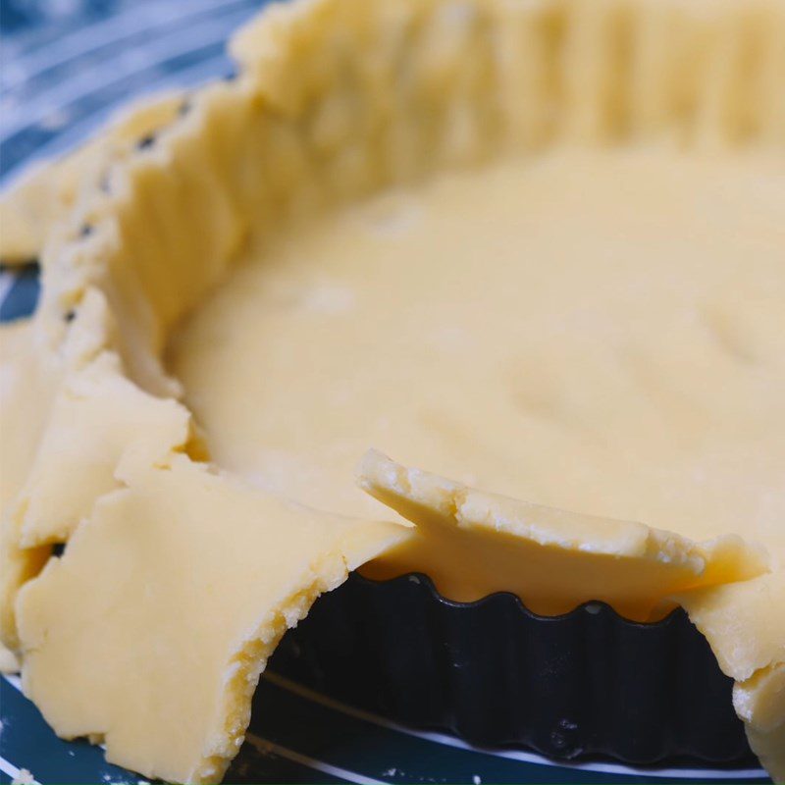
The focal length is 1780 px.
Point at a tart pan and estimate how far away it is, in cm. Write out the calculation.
Position in the image: (517, 675)
Endpoints: (286, 636), (733, 710)
Size in the image = √((733 - 286)² + (710 - 636)²) = 453 px
True size ≈ 8.7 cm
Depth = focal length × true size / size in the image = 1780 × 8.7 / 453 = 34.2 cm
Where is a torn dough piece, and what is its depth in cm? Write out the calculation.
Position in the image: (545, 548)
Endpoints: (359, 483), (762, 571)
Size in the image = √((762 - 359)² + (571 - 483)²) = 412 px
True size ≈ 7.3 cm
Depth = focal length × true size / size in the image = 1780 × 7.3 / 412 = 31.5 cm
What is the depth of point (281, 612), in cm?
32.2
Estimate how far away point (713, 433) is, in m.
0.39
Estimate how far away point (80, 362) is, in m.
0.38
